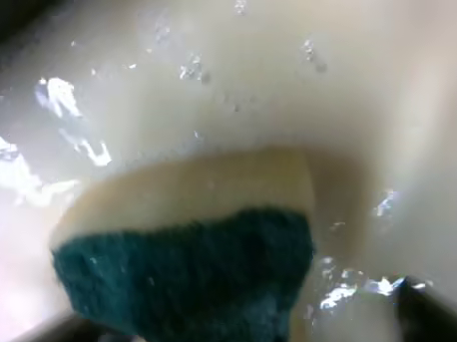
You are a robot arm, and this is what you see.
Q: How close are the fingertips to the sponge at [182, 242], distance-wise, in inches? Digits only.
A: 1.3
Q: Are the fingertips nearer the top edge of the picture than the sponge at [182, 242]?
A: no
